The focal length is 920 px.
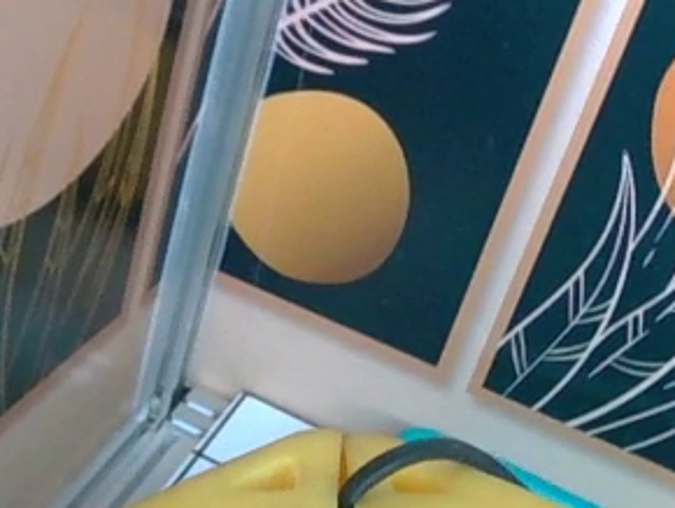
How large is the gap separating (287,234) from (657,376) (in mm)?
329

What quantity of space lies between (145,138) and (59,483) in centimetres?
29.2

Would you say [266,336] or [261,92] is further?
[266,336]

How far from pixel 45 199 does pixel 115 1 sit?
130 mm

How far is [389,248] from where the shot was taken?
2.600ft

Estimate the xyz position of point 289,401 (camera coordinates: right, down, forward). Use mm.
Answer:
(-45, 137, 892)

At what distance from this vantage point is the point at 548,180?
0.723m

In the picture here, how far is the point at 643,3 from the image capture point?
2.122ft

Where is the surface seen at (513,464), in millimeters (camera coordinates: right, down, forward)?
(154, 183, 839)

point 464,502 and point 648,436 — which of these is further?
point 648,436

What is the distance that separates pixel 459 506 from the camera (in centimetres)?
7.8

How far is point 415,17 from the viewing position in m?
0.703

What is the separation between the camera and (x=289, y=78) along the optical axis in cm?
75.7

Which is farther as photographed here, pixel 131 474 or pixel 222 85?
pixel 131 474

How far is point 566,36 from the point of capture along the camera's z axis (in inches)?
26.49

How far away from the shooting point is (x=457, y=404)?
83.3 cm

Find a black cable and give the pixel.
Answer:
(410, 453)

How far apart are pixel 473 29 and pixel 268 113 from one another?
0.190 metres
